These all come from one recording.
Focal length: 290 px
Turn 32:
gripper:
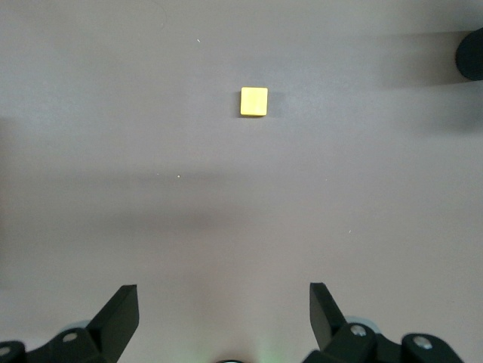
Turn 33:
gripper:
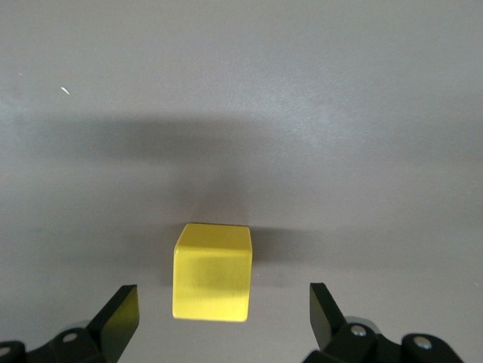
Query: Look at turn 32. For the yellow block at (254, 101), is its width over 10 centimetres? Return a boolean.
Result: False
